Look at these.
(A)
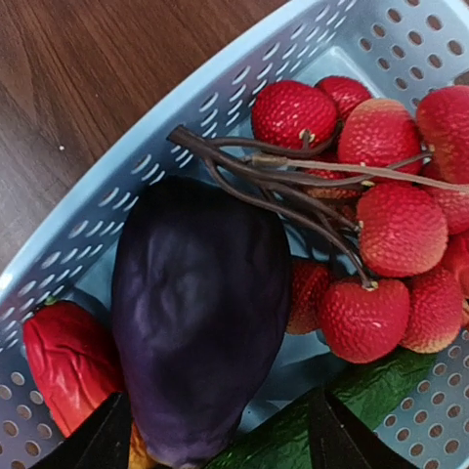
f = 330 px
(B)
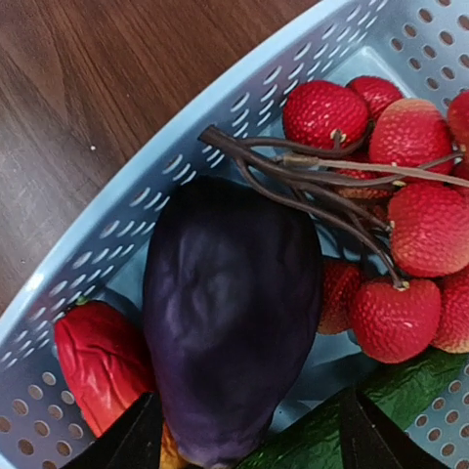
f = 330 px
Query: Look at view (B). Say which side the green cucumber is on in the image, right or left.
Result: right
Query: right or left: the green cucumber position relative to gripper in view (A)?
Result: right
